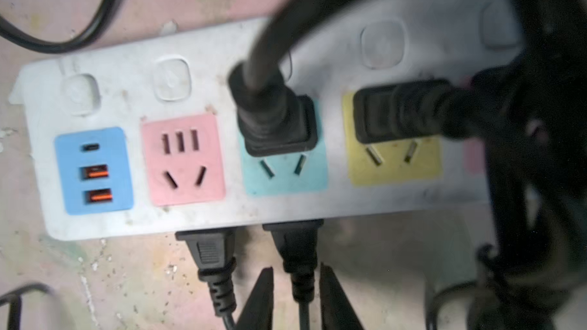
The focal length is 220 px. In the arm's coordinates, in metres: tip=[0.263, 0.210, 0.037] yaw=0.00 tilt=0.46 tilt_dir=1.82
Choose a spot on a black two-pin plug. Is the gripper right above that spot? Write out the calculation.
Black two-pin plug: at (295, 239)
Spot straight below the gripper: (292, 269)
Gap right in the picture: about 0.002 m
Gap up in the picture: about 0.014 m
Picture right, in the arm's axes = (cos(yaw), sin(yaw)) = (cos(0.00), sin(0.00)) = (1.000, 0.000)
Picture up, in the arm's axes = (-sin(yaw), cos(yaw)) = (0.000, 1.000)
Move = gap right * picture right + gap up * picture up = 0.002 * (1.000, 0.000) + 0.014 * (0.000, 1.000) = (0.002, 0.014) m
New position = tip + move = (0.263, 0.210) + (0.002, 0.014) = (0.265, 0.224) m
Distance to move = sqrt(0.002^2 + 0.014^2) = 0.014 m
Lined up (within 0.02 m)? 0.014 < 0.02, so yes
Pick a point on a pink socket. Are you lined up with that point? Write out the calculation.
Pink socket: at (182, 159)
Spot straight below the gripper: (292, 269)
Gap right in the picture: about -0.045 m
Gap up in the picture: about 0.047 m
Picture right, in the arm's axes = (cos(yaw), sin(yaw)) = (cos(0.00), sin(0.00)) = (1.000, 0.000)
Picture up, in the arm's axes = (-sin(yaw), cos(yaw)) = (0.000, 1.000)
Move = gap right * picture right + gap up * picture up = -0.045 * (1.000, 0.000) + 0.047 * (0.000, 1.000) = (-0.045, 0.047) m
New position = tip + move = (0.263, 0.210) + (-0.045, 0.047) = (0.218, 0.257) m
Distance to move = sqrt((-0.045)^2 + 0.047^2) = 0.065 m
Lined up (within 0.02 m)? 0.065 >= 0.02, so no
